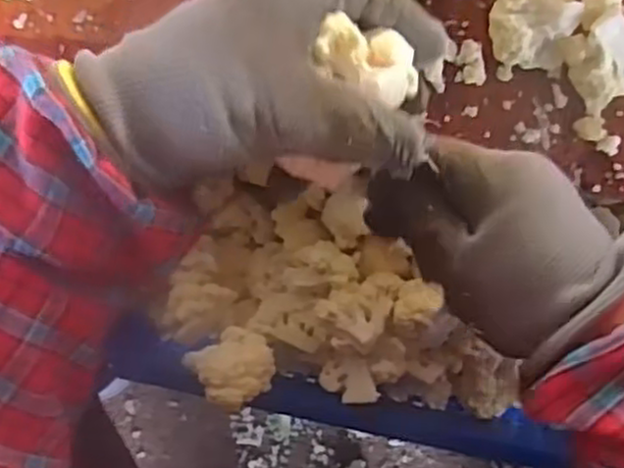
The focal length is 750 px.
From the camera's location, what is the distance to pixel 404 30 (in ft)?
0.987

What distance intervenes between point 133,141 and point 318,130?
0.062 m

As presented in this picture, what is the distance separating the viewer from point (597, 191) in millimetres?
412

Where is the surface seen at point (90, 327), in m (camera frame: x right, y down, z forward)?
(-0.083, 0.035, 0.290)

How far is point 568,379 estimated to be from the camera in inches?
10.21

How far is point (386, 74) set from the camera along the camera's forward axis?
27.4 cm

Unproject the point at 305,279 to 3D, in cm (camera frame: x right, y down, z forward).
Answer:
(-0.3, 3.0, 49.0)

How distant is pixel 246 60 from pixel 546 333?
14.4 cm

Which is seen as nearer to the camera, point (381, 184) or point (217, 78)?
point (217, 78)

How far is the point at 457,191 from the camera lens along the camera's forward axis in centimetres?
28.1

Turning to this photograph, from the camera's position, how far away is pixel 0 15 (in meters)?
0.417

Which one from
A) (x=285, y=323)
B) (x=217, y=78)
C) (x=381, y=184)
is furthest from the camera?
(x=285, y=323)

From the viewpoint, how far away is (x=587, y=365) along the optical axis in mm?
257

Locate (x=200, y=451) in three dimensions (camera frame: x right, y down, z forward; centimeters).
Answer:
(-11.4, 22.6, 78.2)

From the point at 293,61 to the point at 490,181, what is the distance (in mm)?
84

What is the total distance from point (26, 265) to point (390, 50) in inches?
5.88

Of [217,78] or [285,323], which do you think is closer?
[217,78]

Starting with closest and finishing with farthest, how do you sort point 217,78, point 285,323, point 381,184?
point 217,78, point 381,184, point 285,323

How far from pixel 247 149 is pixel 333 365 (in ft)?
0.909

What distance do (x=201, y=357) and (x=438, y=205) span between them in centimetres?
24.4

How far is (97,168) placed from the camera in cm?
25.0

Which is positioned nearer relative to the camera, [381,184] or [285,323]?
[381,184]

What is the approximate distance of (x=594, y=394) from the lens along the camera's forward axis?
0.259 meters
